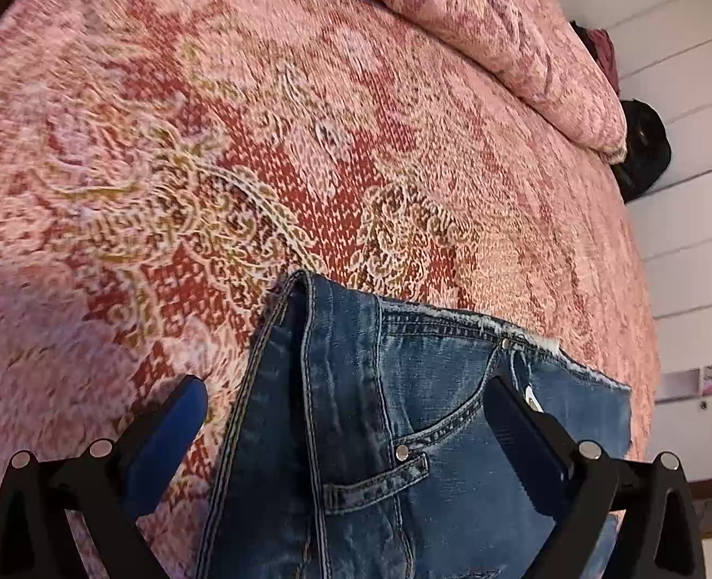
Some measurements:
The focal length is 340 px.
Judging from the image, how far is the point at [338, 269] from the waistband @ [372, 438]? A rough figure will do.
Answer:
0.08 meters
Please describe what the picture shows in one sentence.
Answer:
A robotic gripper with two dark fingers is positioned over a blue denim garment lying on a pink and red patterned fabric surface.
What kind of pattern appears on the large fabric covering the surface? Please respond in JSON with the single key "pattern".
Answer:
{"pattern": "floral"}
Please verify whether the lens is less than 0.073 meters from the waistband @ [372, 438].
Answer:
Nope
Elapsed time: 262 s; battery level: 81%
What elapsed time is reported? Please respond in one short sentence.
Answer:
The reported elapsed time is 262 s.
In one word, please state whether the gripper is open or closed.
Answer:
Open
